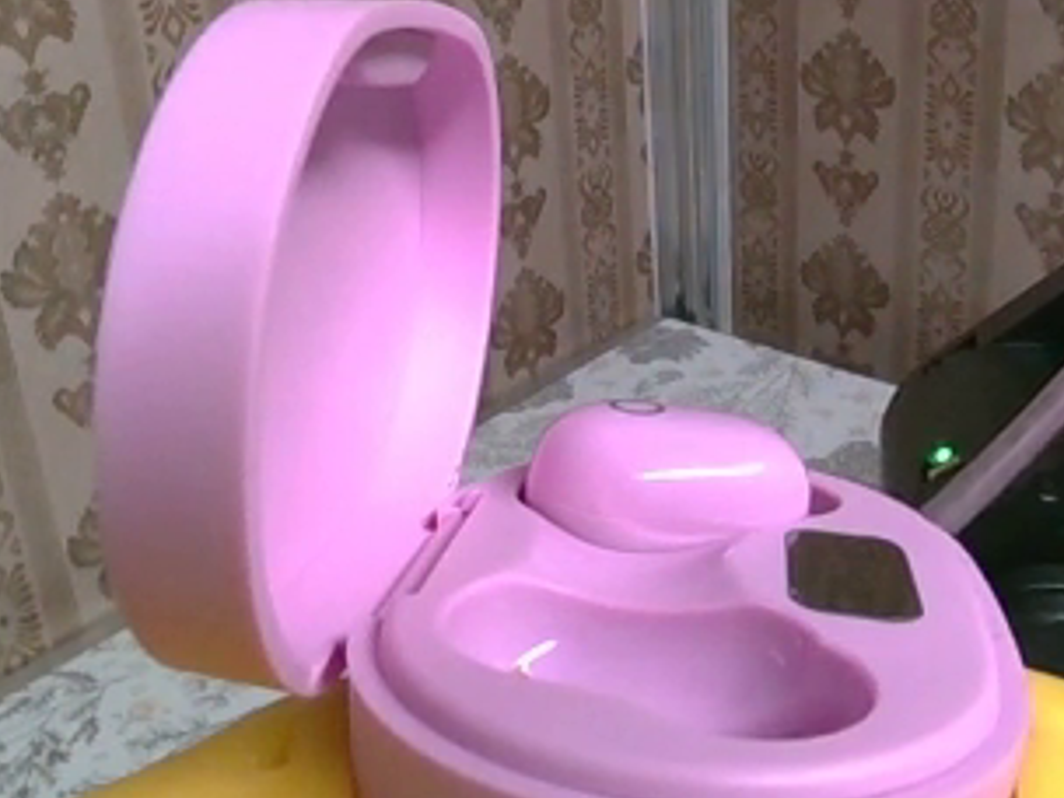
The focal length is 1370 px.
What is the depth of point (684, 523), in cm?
9.4
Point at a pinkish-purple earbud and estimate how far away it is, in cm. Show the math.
Location: (631, 470)
Opposite edges: (526, 477), (806, 477)
Size in the image = 806 - 526 = 280 px
True size ≈ 2.0 cm
Depth = focal length * true size / size in the image = 1370 * 2.0 / 280 = 9.8 cm
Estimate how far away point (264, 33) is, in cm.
7.0
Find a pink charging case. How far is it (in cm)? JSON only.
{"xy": [789, 785], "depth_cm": 6.3}
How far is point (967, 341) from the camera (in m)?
0.287
